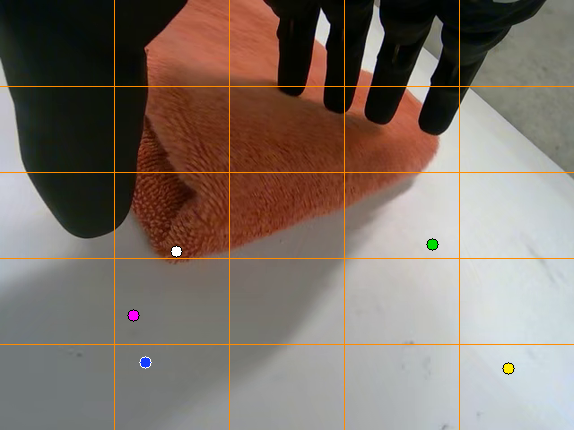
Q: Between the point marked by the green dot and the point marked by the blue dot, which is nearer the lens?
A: point marked by the blue dot
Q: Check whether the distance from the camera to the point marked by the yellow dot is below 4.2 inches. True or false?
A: false
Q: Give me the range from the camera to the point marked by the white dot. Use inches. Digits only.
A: 4.7
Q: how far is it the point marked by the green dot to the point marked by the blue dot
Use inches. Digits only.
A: 7.0
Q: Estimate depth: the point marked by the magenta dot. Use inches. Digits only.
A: 4.2
